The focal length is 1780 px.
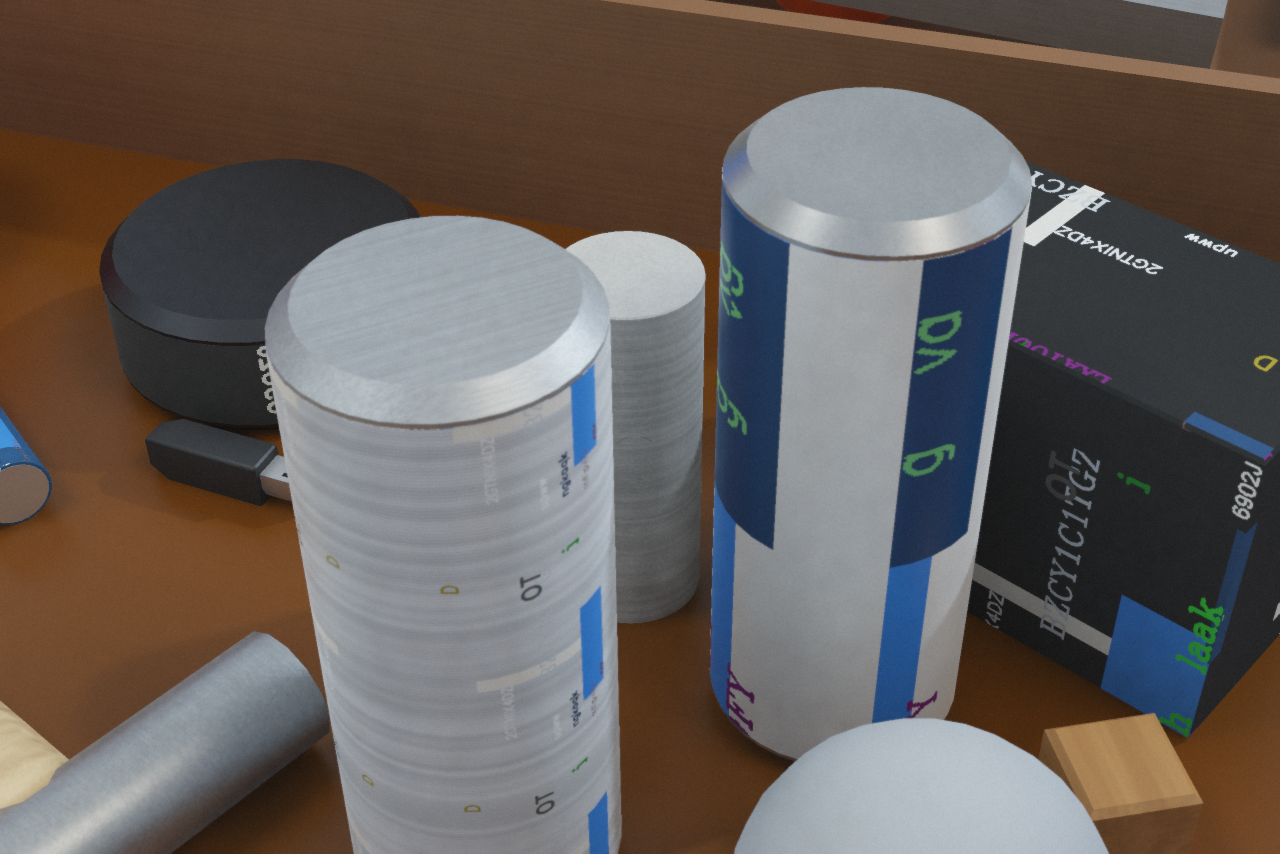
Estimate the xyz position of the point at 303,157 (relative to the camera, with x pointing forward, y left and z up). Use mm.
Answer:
(548, 104, 83)

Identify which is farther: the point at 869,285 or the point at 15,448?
the point at 15,448

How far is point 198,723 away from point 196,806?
16 millimetres

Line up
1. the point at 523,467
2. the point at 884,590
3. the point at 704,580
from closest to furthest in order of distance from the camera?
the point at 523,467, the point at 884,590, the point at 704,580

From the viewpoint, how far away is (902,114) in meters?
0.31

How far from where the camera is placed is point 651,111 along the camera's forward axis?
1.637 feet

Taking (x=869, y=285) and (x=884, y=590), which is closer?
(x=869, y=285)

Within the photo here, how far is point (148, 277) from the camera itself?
45.1 cm

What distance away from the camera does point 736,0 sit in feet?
2.11

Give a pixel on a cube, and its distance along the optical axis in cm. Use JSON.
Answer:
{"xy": [1127, 783], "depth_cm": 33.8}

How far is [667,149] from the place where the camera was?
50.5 centimetres

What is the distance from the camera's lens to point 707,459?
449 millimetres

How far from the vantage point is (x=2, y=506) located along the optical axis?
42.6 centimetres

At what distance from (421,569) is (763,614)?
95 millimetres

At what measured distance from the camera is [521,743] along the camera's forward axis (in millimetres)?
300

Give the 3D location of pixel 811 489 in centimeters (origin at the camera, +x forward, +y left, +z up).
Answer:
(32.0, -3.1, -1.1)

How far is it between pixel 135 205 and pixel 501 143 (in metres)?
0.12

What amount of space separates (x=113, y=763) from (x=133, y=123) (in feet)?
0.92
